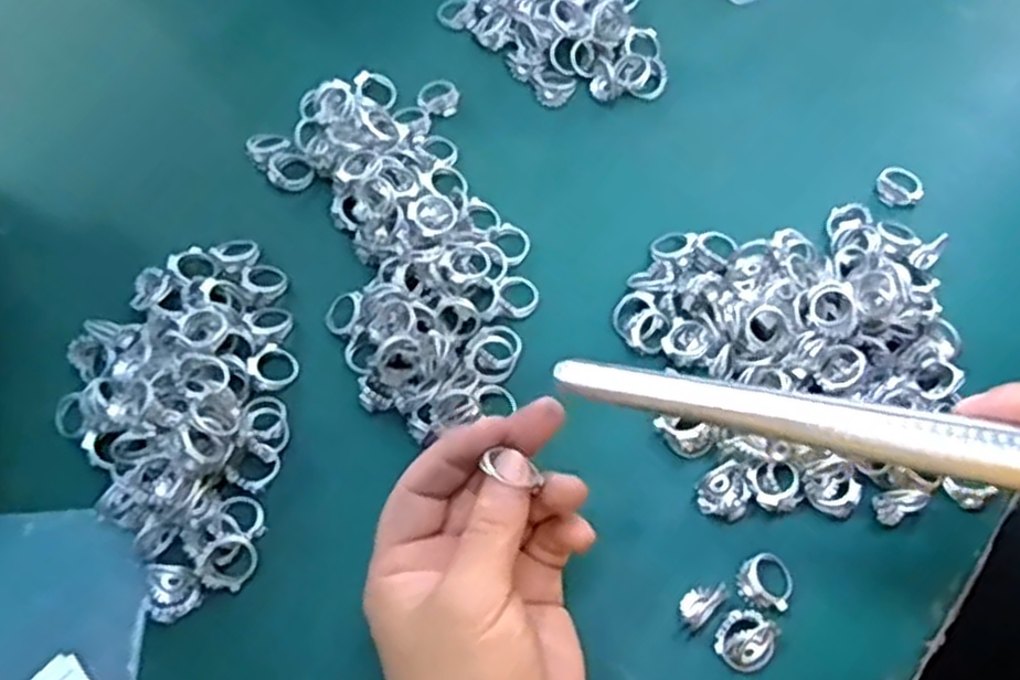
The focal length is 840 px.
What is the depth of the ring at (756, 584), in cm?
34.6
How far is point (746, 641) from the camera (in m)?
0.33
